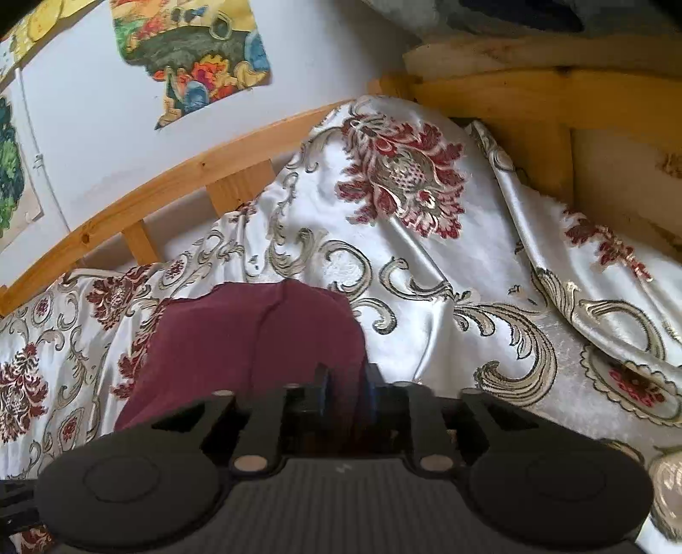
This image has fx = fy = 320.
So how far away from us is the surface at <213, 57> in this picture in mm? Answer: 413
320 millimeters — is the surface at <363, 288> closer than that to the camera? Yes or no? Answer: Yes.
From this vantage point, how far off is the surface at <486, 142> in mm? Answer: 273
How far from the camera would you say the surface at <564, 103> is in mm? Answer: 179
